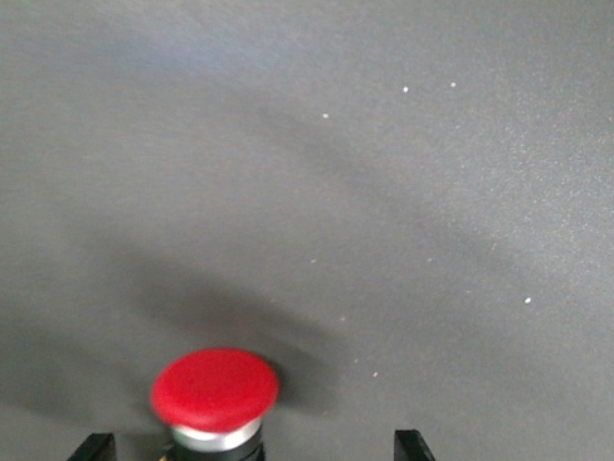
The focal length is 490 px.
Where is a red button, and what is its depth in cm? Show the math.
Pixel: (215, 391)
Edges: (151, 391), (277, 391)
Size in pixels = 277 − 151 = 126 px
Physical size ≈ 4.0 cm
Distance = focal length × physical size ÷ size in pixels = 490 × 4.0 ÷ 126 = 15.6 cm
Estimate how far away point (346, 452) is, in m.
0.190
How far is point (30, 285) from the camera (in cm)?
16.2
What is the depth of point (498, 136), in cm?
15.3
